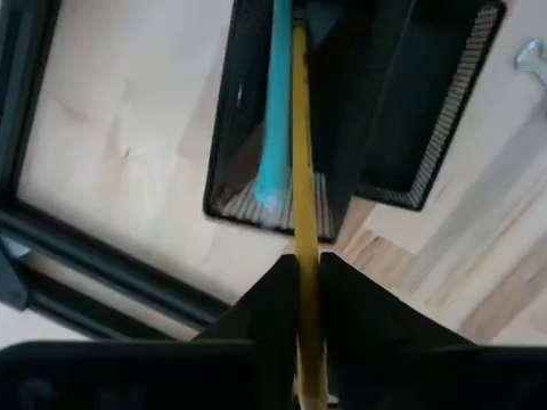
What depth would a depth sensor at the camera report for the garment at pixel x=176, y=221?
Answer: garment not visible
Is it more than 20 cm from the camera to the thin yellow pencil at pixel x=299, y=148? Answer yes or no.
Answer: no
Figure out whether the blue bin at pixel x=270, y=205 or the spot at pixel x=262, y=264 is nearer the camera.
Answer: not in view
